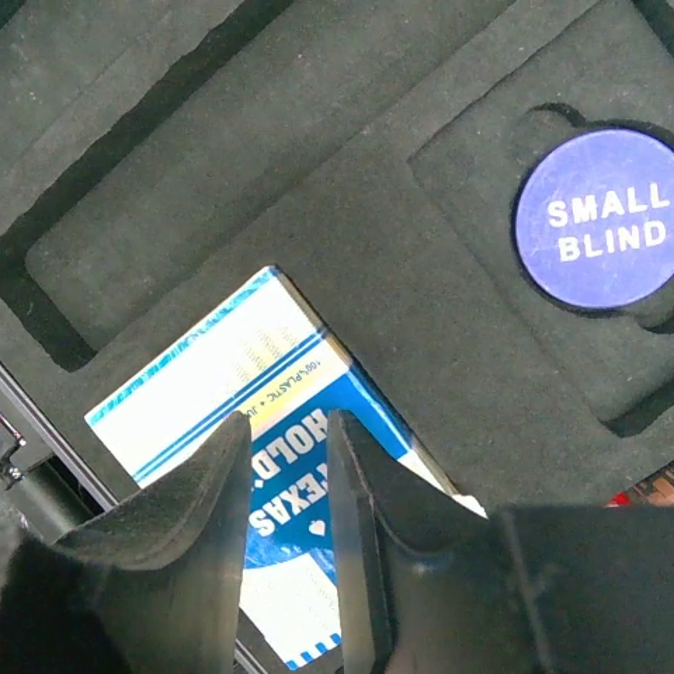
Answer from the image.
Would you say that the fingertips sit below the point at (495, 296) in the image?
Yes.

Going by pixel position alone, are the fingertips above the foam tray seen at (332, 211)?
No.

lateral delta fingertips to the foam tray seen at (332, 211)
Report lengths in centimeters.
About 1.1 cm right.

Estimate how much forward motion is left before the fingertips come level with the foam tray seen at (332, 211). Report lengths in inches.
The foam tray seen at (332, 211) is 1.6 in ahead.

